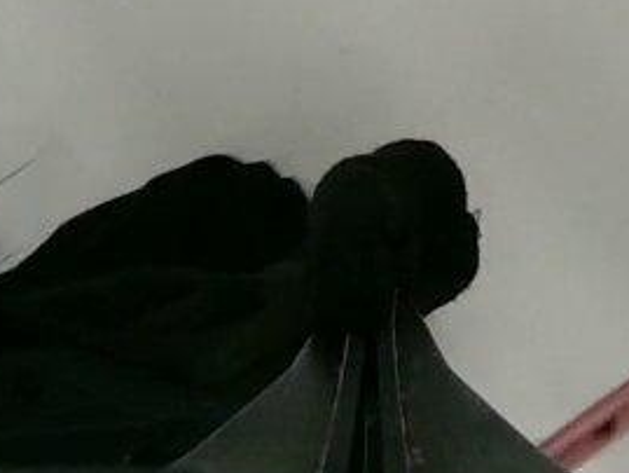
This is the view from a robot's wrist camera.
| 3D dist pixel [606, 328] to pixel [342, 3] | 0.233 metres |
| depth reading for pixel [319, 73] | 0.515 metres |
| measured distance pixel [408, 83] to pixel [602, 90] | 0.107 metres |
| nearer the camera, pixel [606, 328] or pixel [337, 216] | Pixel [337, 216] |
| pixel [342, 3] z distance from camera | 0.522 metres |
